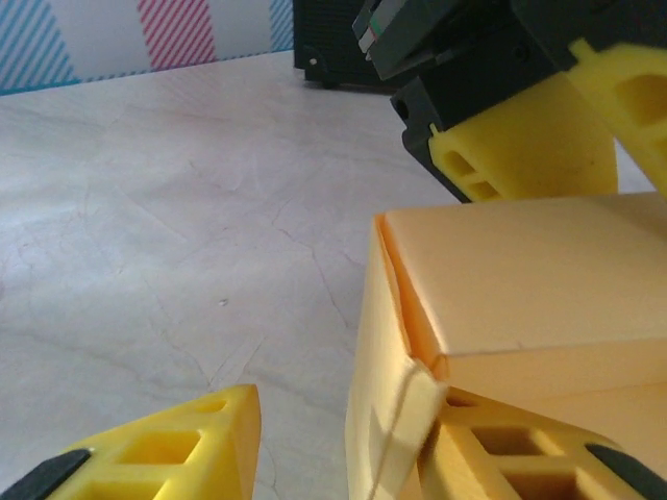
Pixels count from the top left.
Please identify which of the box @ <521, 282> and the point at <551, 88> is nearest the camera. The nearer one is the box @ <521, 282>.
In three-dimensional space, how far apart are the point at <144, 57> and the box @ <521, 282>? It comes to 567 mm.
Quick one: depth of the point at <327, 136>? It's about 352 mm away.
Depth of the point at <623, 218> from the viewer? Roughly 89 mm from the viewpoint.
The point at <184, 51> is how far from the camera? Somewhere near 533 mm.
